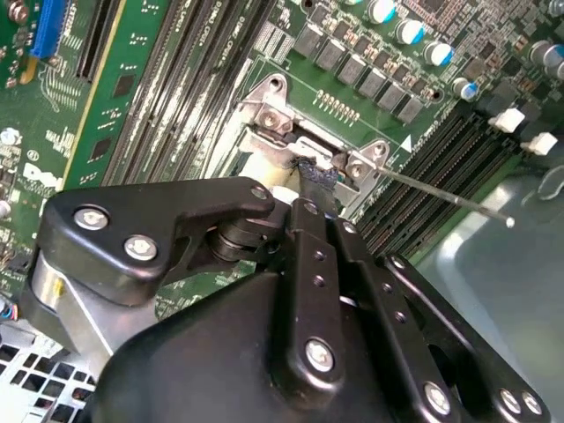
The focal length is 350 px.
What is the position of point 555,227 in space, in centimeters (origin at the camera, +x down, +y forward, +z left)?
(0.7, 14.2, -11.3)

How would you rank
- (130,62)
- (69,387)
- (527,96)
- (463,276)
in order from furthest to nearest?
(69,387) → (463,276) → (527,96) → (130,62)

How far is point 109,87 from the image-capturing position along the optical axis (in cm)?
12.4

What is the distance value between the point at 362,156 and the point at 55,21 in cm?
13.4

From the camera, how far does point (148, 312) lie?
2.80 inches

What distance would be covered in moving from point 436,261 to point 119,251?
0.553 ft

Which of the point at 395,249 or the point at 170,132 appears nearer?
the point at 170,132

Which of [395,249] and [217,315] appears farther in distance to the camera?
[395,249]

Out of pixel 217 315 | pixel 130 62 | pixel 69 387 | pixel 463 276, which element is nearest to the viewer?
pixel 217 315

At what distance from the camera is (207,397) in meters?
0.05

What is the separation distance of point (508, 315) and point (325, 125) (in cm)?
11.0

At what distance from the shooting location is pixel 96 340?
2.51 inches

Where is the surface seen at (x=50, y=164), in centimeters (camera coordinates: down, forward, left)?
(-2.2, 16.7, 11.1)

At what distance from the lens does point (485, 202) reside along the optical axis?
17.7cm

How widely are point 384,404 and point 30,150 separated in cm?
18.1

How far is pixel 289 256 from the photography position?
9.2 centimetres

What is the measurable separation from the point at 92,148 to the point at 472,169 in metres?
0.17

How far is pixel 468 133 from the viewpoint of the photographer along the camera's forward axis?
154 mm

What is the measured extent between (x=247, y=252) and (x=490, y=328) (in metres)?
0.11

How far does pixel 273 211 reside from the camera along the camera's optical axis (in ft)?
0.40

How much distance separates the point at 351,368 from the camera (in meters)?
0.07

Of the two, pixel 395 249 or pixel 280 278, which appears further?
pixel 395 249

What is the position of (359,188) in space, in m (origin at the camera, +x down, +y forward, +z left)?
(-0.010, 0.170, -0.039)
